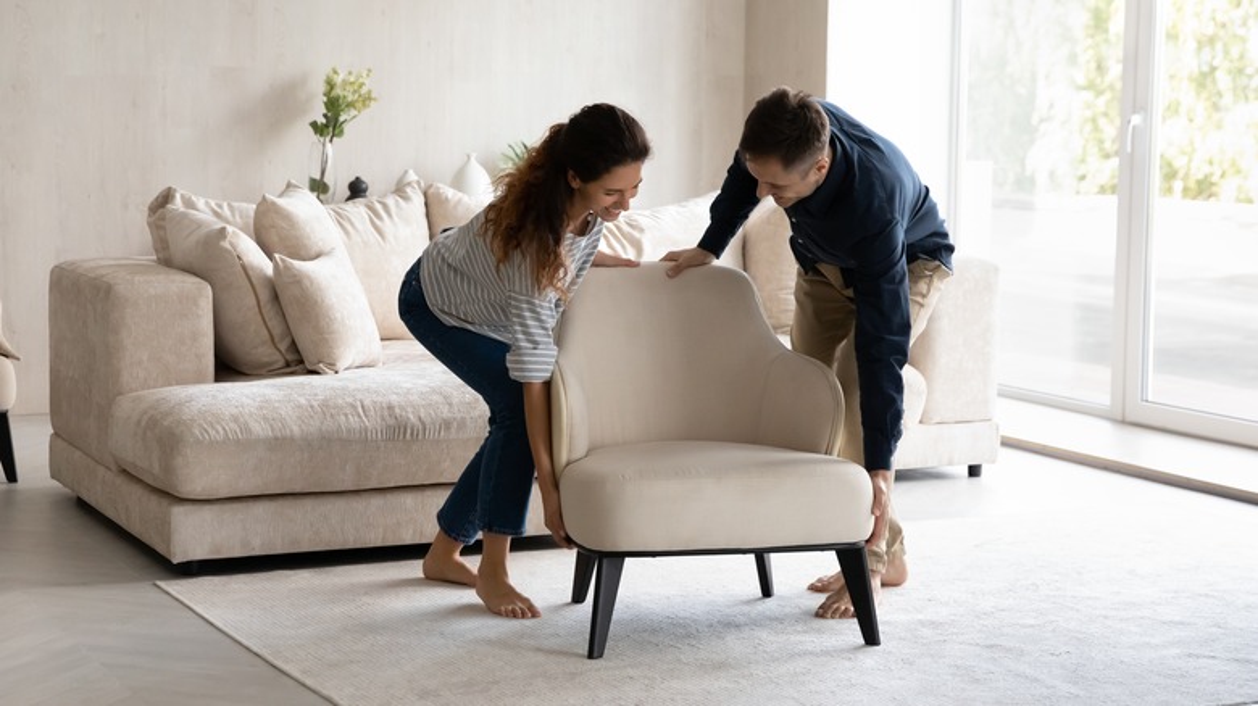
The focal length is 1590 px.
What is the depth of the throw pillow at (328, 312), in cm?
414.1
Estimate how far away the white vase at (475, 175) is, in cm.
635.2
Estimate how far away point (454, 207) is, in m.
4.934
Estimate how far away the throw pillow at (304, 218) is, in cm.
432.4
